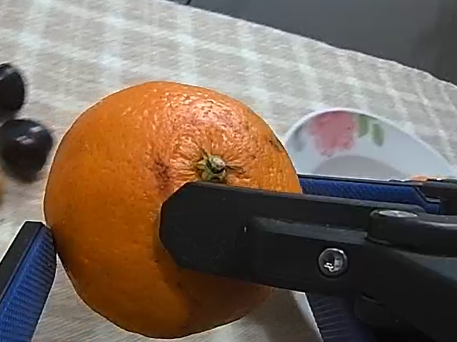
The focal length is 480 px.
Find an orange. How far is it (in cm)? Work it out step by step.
Location: (151, 138)
Opposite edges: (131, 330), (201, 87)
Span in pixels = sqrt((201 - 131)^2 + (330 - 87)^2) = 253 px
Physical span ≈ 6.6 cm
Depth = focal length * physical span / span in pixels = 480 * 6.6 / 253 = 12.5 cm
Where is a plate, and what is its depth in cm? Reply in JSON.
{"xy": [333, 141], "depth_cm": 26.7}
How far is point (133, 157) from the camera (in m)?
0.112
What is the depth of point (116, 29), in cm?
29.8
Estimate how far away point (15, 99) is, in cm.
21.5
